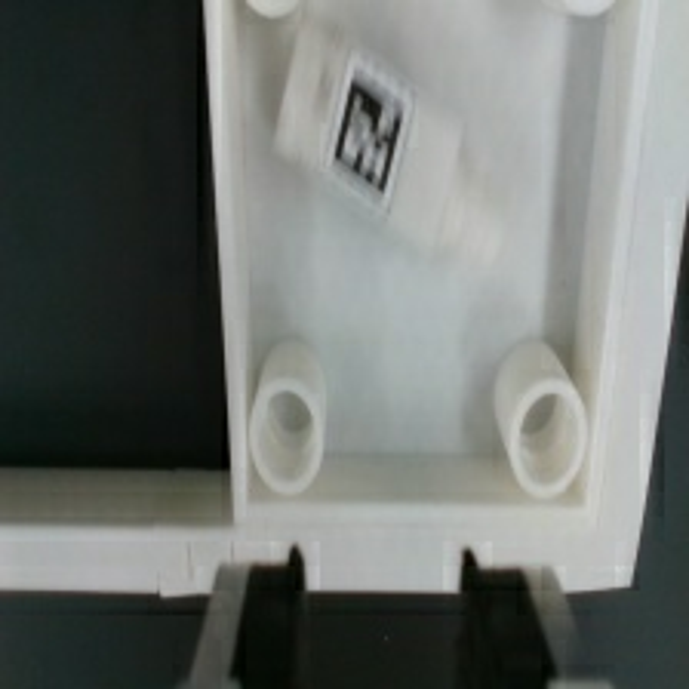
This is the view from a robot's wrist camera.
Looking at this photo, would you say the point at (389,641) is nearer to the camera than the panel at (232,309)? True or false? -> false
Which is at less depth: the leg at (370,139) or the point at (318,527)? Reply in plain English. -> Of the leg at (370,139) and the point at (318,527), the lower depth value goes to the leg at (370,139).
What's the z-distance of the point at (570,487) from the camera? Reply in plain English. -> The point at (570,487) is at a depth of 22.3cm.
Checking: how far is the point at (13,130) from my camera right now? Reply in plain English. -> The point at (13,130) appears at a camera distance of 21.6cm.
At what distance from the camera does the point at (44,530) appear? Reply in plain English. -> The point at (44,530) sits 22.5cm from the camera.
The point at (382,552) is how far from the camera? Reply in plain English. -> The point at (382,552) appears at a camera distance of 22.6cm.
